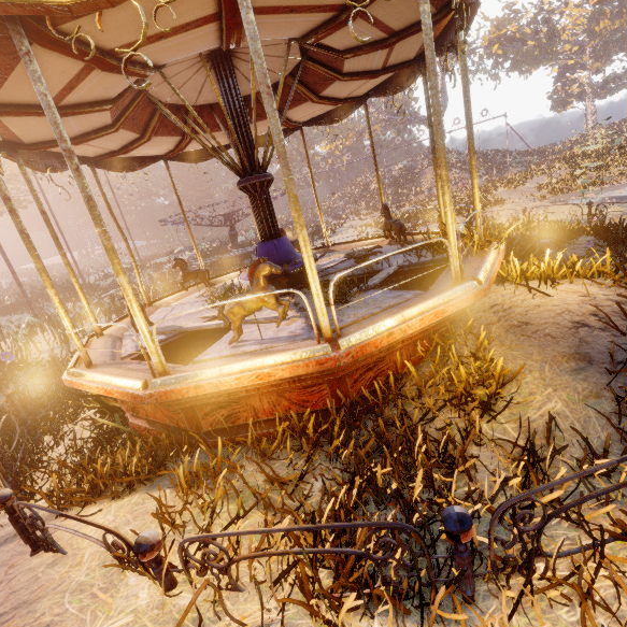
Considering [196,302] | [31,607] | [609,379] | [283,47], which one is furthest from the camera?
[196,302]

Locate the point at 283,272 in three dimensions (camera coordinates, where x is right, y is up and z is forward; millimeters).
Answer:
(-554, 738, 6269)

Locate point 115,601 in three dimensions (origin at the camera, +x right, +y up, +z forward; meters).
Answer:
(-1.36, -1.98, 2.33)

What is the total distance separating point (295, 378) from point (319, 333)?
847mm

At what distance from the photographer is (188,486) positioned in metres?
3.45

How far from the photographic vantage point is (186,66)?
18.9ft

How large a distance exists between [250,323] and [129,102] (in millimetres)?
4234

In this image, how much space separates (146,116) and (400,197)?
42619 mm

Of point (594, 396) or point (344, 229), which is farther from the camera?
point (344, 229)

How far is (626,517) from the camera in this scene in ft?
7.83

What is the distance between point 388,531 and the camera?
2.74m

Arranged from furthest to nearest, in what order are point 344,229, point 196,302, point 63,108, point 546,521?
point 344,229, point 196,302, point 63,108, point 546,521

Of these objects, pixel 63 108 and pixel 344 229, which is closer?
pixel 63 108

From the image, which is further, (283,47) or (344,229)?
(344,229)

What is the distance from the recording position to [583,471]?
1988mm

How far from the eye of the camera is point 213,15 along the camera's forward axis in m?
3.44

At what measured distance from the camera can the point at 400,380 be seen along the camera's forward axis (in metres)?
4.10

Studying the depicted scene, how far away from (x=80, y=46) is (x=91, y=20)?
1.08ft

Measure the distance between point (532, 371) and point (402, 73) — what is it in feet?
22.3

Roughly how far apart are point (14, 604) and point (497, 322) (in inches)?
211

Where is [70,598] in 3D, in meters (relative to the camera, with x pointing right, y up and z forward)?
(-1.76, -2.06, 2.44)

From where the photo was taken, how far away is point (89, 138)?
19.0 ft

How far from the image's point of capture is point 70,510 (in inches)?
159
